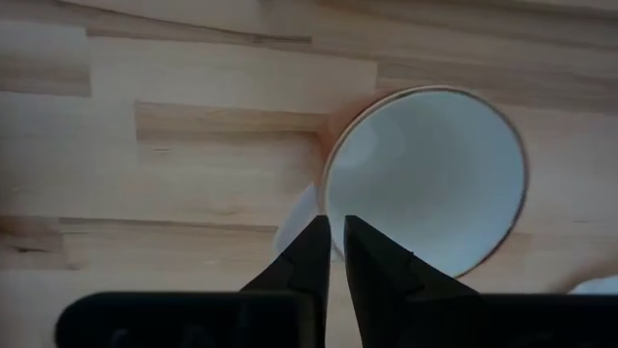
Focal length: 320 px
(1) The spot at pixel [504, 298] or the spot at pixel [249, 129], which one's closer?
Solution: The spot at pixel [504, 298].
